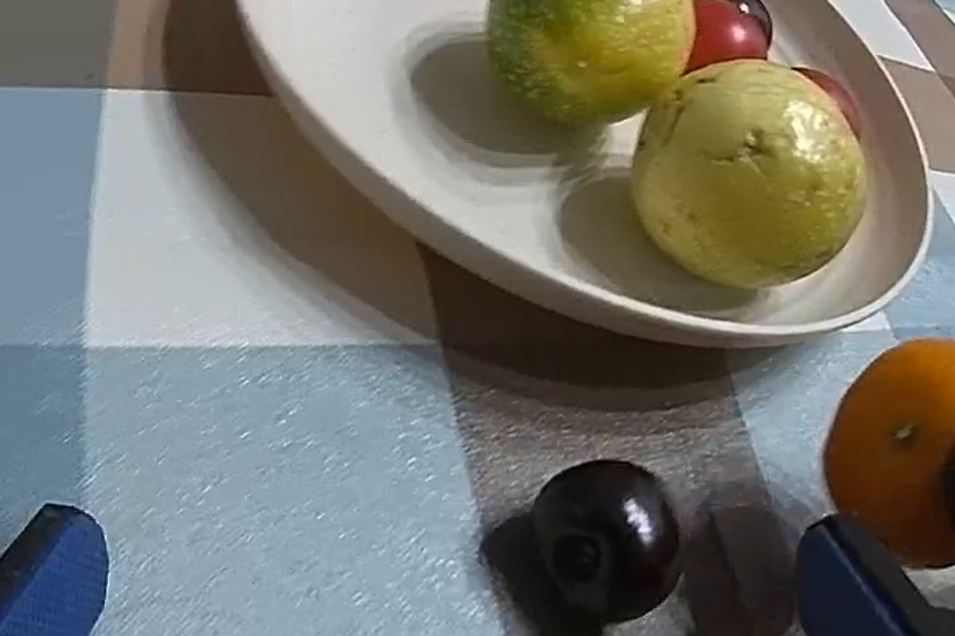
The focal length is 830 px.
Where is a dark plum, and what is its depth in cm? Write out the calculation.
Pixel: (604, 536)
Edges: (537, 560), (678, 523)
Size in pixels = √((678 - 537)² + (560 - 523)²) = 146 px
True size ≈ 2.7 cm
Depth = focal length · true size / size in pixels = 830 · 2.7 / 146 = 15.3 cm
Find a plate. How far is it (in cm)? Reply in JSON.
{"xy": [326, 8], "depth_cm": 23.1}
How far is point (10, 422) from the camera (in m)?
0.142
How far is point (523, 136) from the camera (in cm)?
22.6
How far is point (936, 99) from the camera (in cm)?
34.9
